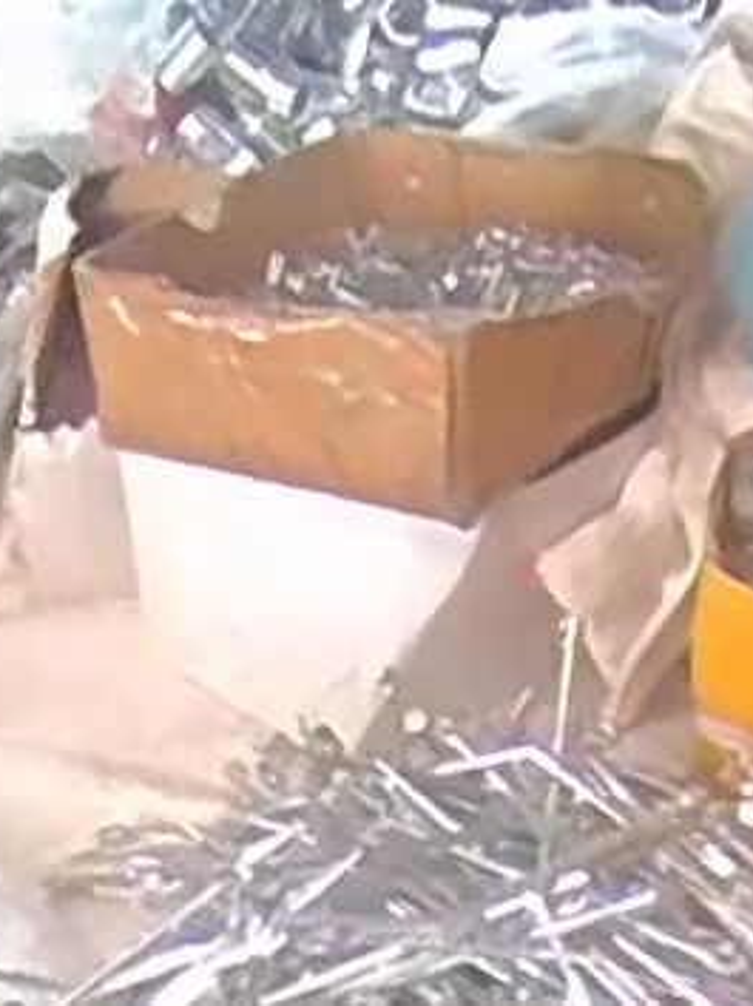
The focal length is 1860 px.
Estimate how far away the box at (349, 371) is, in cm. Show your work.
Endpoints: (69, 262), (657, 394)
True size ≈ 20.0 cm
Size in pixels = √((657 - 69)² + (394 - 262)²) = 603 px
Depth = focal length · true size / size in pixels = 1860 · 20.0 / 603 = 61.7 cm
